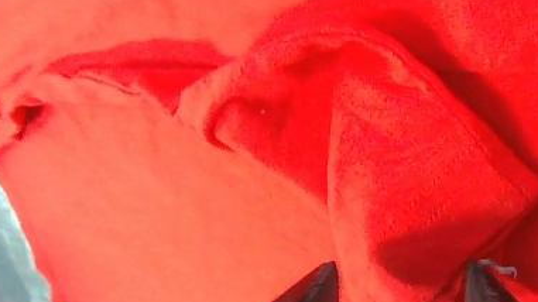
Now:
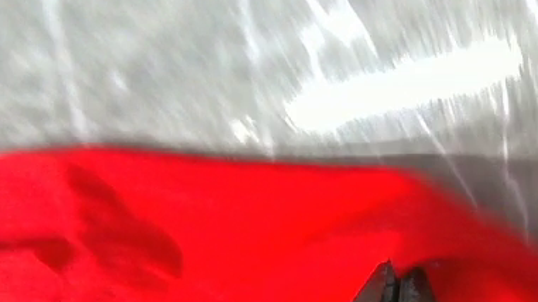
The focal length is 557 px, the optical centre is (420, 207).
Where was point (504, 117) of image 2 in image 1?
out of view
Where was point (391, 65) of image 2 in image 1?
out of view
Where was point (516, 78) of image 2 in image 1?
out of view
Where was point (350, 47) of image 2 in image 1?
out of view
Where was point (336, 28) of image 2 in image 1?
out of view
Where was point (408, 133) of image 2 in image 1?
out of view
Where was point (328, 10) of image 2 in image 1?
out of view
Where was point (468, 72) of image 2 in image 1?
out of view
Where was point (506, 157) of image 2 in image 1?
out of view
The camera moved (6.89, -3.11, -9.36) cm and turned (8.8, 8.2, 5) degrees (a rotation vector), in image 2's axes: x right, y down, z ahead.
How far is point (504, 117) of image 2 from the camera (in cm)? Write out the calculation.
In image 1: out of view, so can't triangulate
Depth by eye: about 16.4 cm
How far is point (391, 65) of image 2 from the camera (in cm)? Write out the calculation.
In image 1: out of view, so can't triangulate
Depth by eye: about 17.5 cm
